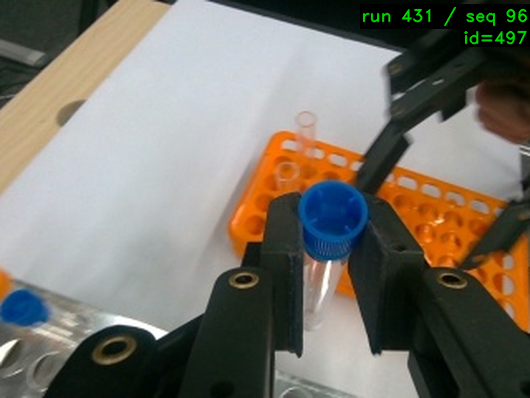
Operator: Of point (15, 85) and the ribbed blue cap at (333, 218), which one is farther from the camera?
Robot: Point (15, 85) is farther.
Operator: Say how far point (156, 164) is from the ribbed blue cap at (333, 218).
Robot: 31.6 cm or so.
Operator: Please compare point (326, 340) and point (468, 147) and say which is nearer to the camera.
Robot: It looks like point (326, 340) is nearer.
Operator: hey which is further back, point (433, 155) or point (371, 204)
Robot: That's point (433, 155).
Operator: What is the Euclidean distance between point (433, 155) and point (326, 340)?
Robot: I'd say 24.2 cm.
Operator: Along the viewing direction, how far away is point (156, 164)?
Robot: That's 38.0 cm.
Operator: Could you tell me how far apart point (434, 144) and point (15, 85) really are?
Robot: Roughly 149.3 cm.
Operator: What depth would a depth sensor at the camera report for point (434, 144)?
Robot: Its depth is about 40.4 cm.
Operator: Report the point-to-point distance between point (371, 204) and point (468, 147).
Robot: Close to 37.6 cm.
